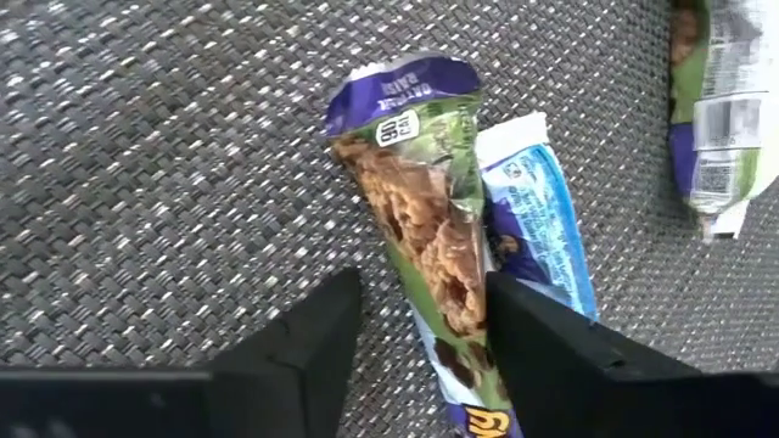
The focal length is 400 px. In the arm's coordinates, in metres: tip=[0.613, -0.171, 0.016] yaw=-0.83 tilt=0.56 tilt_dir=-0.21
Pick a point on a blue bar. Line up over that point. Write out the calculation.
Blue bar: pixel (543, 219)
Spot straight below the gripper: (429, 291)
Gap right in the picture ≈ 0.025 m
Gap up in the picture ≈ 0.020 m
Picture right, in the arm's axes = (cos(yaw), sin(yaw)) = (cos(-0.83), sin(-0.83)) = (0.675, -0.738)
Picture up, in the arm's axes = (-sin(yaw), cos(yaw)) = (0.738, 0.675)
Move = gap right × picture right + gap up × picture up = 0.025 × (0.675, -0.738) + 0.020 × (0.738, 0.675) = (0.032, -0.005) m
Target = tip + move = (0.613, -0.171) + (0.032, -0.005) = (0.645, -0.176) m
Length of the move = √(0.032² + (-0.005)²) = 0.032 m
Lined up before the move (within 0.02 m)? 0.032 ≥ 0.02, so no
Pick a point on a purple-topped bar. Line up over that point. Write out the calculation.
Purple-topped bar: pixel (419, 208)
Spot straight below the gripper: (429, 291)
Gap right in the picture ≈ -0.013 m
Gap up in the picture ≈ 0.023 m
Picture right, in the arm's axes = (cos(yaw), sin(yaw)) = (cos(-0.83), sin(-0.83)) = (0.675, -0.738)
Picture up, in the arm's axes = (-sin(yaw), cos(yaw)) = (0.738, 0.675)
Move = gap right × picture right + gap up × picture up = -0.013 × (0.675, -0.738) + 0.023 × (0.738, 0.675) = (0.008, 0.025) m
Target = tip + move = (0.613, -0.171) + (0.008, 0.025) = (0.621, -0.146) m
Length of the move = √(0.008² + 0.025²) = 0.026 m
Lined up before the move (within 0.02 m)? 0.026 ≥ 0.02, so no
